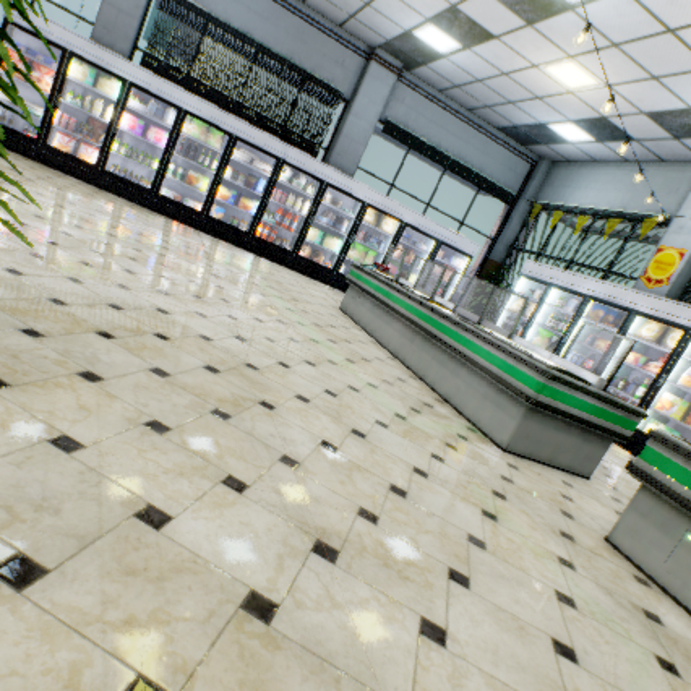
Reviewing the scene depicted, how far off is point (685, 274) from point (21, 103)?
395 inches

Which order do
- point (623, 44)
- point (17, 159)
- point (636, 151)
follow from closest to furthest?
point (623, 44) → point (17, 159) → point (636, 151)

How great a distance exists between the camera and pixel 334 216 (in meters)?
11.4

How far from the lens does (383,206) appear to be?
11.6m

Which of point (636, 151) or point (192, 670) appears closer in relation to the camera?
point (192, 670)

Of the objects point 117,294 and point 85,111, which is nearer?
point 117,294

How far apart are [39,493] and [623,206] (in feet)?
39.7

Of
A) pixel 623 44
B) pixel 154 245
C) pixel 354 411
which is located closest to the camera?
pixel 354 411

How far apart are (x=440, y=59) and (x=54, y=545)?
449 inches

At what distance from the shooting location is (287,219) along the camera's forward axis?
36.5ft

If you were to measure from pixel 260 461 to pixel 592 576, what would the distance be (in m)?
1.89

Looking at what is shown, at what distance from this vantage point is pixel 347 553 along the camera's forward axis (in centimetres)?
191

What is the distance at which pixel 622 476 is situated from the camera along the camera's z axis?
19.2 feet

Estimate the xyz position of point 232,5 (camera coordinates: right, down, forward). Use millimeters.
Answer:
(-2278, -6756, 10492)

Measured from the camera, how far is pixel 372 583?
1.80 metres

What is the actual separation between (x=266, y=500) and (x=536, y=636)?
114 cm

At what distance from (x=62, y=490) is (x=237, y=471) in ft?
2.37

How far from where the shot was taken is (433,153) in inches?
497

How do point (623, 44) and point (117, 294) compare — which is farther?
point (623, 44)

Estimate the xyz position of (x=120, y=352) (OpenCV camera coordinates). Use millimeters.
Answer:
(-1210, 43, 2732)

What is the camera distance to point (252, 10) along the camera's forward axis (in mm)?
10624

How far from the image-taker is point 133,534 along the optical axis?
1.49 meters

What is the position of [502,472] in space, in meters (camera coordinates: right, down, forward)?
(1.14, 0.94, 3.84)
